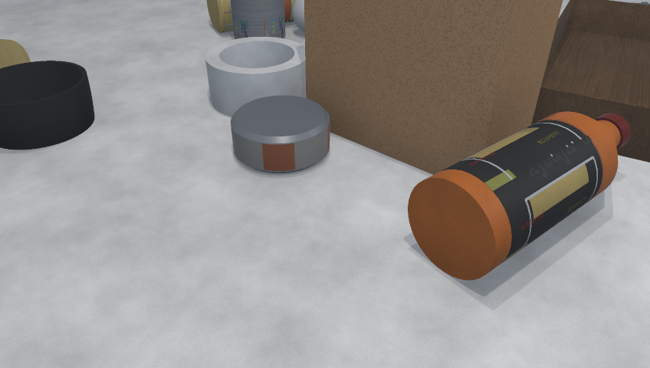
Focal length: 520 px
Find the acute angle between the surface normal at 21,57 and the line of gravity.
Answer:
roughly 90 deg
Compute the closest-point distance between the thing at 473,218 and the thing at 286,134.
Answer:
roughly 0.114 metres
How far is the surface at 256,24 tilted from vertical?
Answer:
roughly 0 deg
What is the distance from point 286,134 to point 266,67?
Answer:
roughly 0.185 metres
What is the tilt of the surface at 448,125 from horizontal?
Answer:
roughly 90 deg
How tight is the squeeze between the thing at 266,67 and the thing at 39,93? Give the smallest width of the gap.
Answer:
roughly 0.111 metres
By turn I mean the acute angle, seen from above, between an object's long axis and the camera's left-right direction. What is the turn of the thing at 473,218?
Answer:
roughly 39 deg
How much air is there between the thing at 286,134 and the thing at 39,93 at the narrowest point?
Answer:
roughly 0.146 metres
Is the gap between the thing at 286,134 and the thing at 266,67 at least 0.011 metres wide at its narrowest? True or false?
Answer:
true
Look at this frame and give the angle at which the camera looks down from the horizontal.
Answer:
roughly 35 deg
